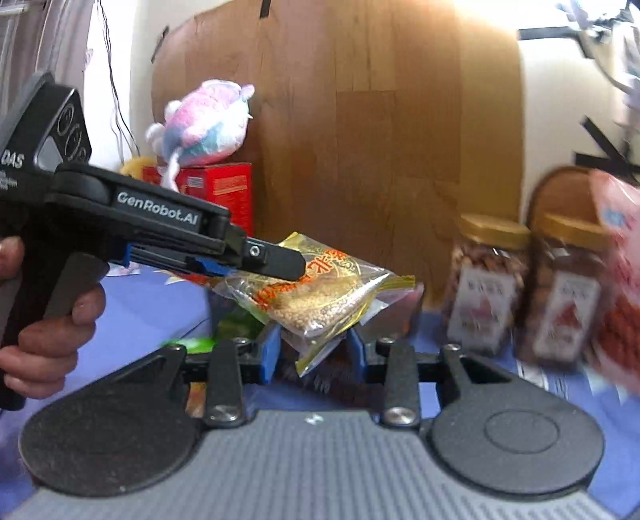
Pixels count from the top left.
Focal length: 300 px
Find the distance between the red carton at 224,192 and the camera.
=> approx. 41.4 centimetres
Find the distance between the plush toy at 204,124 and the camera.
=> approx. 36.6 centimetres
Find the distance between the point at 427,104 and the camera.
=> approx. 28.2 centimetres
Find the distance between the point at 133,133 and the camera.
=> approx. 60.2 centimetres
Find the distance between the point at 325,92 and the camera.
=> approx. 33.0 centimetres
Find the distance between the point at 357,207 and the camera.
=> approx. 36.1 centimetres
